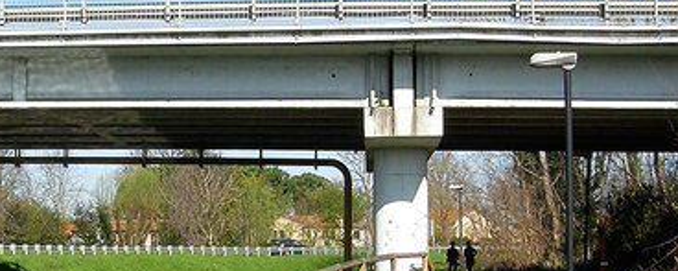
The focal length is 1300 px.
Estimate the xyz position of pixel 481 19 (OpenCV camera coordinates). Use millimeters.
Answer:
(2898, -2383, 27246)

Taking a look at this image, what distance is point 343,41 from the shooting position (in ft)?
88.1

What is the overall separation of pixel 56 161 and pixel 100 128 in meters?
3.65

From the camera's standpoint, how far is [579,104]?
27969mm

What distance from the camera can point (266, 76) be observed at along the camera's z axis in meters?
27.9

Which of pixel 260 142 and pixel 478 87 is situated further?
pixel 260 142

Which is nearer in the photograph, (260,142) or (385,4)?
(385,4)

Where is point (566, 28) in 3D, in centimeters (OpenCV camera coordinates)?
(454, -215, 2694)

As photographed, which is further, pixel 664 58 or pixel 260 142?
pixel 260 142

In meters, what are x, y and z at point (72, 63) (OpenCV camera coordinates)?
(-5.69, -1.54, 27.42)

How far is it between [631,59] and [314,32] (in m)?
6.77

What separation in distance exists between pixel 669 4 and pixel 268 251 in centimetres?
5160

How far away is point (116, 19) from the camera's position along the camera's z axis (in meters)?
26.8

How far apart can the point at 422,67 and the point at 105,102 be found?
6.84 meters

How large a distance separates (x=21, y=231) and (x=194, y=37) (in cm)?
5372

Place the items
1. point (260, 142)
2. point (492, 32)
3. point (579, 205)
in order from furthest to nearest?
point (579, 205) > point (260, 142) > point (492, 32)

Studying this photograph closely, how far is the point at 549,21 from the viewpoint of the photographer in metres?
27.4

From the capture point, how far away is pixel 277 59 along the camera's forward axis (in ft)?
91.4

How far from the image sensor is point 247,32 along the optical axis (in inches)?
1040

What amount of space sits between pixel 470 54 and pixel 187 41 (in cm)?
615

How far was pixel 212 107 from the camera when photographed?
2800 centimetres

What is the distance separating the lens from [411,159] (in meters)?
29.8

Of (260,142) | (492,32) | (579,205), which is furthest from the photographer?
(579,205)
